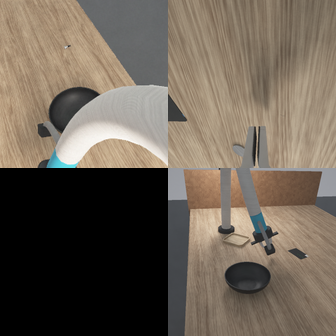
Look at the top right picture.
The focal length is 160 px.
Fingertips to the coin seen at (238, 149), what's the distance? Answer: Roughly 0.069 m
